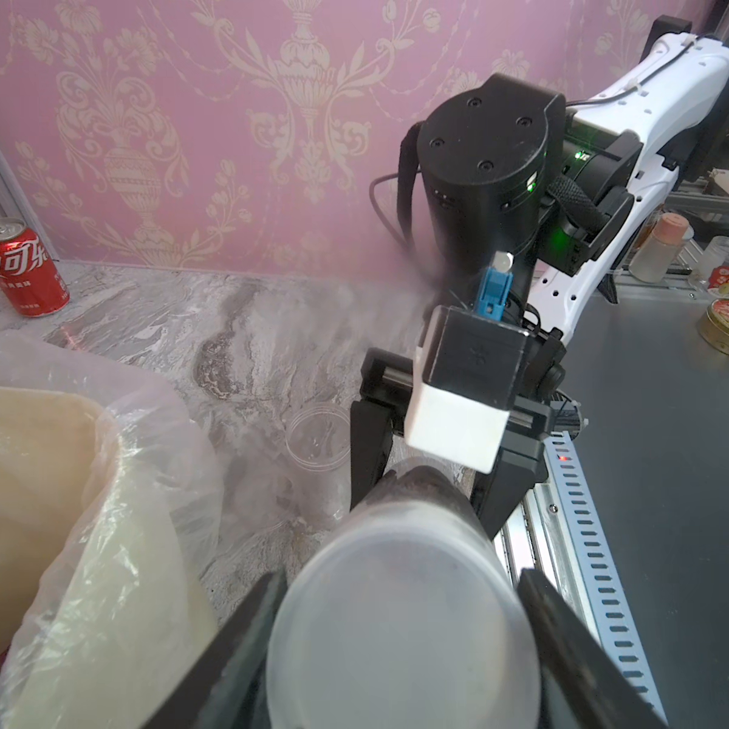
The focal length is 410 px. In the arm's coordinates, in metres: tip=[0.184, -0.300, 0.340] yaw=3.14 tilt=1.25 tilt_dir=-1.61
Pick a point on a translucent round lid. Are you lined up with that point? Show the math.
Translucent round lid: pixel (402, 631)
Spot straight below the gripper: (404, 589)
Gap right in the image ≈ -0.001 m
Gap up in the image ≈ -0.009 m
Image right, in the arm's axes = (cos(yaw), sin(yaw)) = (cos(3.14), sin(3.14)) = (-1.000, 0.002)
Image up, in the arm's axes = (-sin(yaw), cos(yaw)) = (-0.002, -1.000)
Move = gap right * image right + gap up * image up = -0.001 * (-1.000, 0.002) + (-0.009) * (-0.002, -1.000) = (0.001, 0.009) m
Target = tip + move = (0.184, -0.300) + (0.001, 0.009) = (0.185, -0.291) m
Length of the move = sqrt(0.001^2 + 0.009^2) = 0.009 m
Lined up (within 0.02 m)? 0.009 < 0.02, so yes
